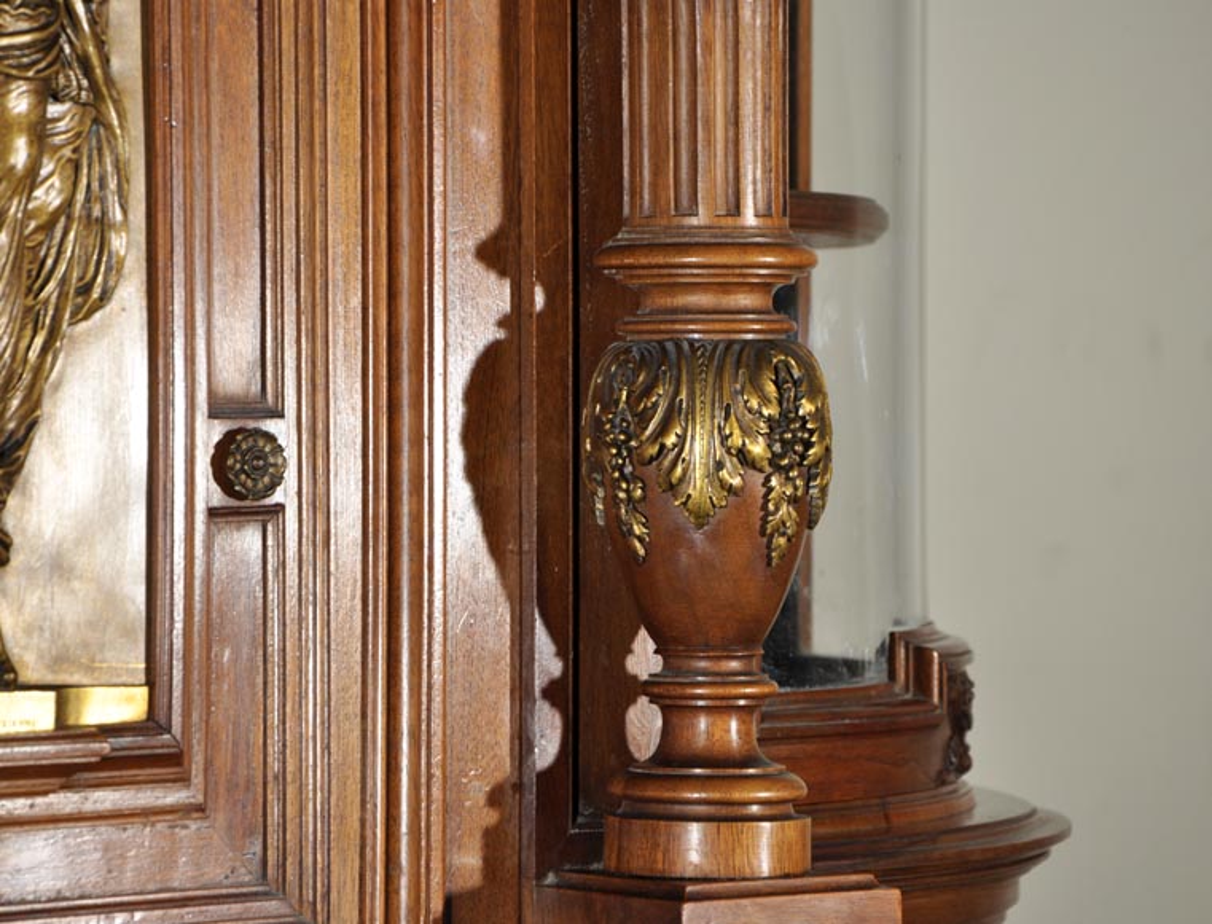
Q1. Measure the carved scroll ornament at [707, 432] to the square wooden plinth at [714, 900], straight line. A rough figure will do.
A1. I get 0.2m.

Q2. Compute the depth of the curved wooden shelf edge at [835, 219] in camera coordinates. A rough figure will do.
A2. Estimated at 1.7m.

Q3. what is distance of the spot at [75, 695] to the camera
A rough figure will do.
A3. That's 1.5m.

Q4. Depth estimate for the square wooden plinth at [714, 900], please. A rough figure will do.
A4. Approximately 1.4m.

Q5. What distance is the wooden panel at [244, 671] from the camera at? A rough figure will do.
A5. That's 1.5m.

Q6. From this vantage point, how far off is the carved scroll ornament at [707, 432]? A rough figure will do.
A6. About 1.4m from the camera.

Q7. How far into the scene is the spot at [868, 142], counting from the camera? A rough figure will do.
A7. About 1.7m from the camera.

